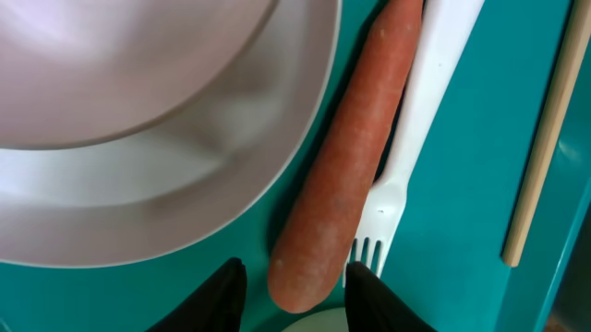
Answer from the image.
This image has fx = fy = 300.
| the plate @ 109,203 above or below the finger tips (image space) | above |
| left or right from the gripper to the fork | right |
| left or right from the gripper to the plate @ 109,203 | left |
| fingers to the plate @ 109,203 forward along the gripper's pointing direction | 3.4 cm |
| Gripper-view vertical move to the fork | up |
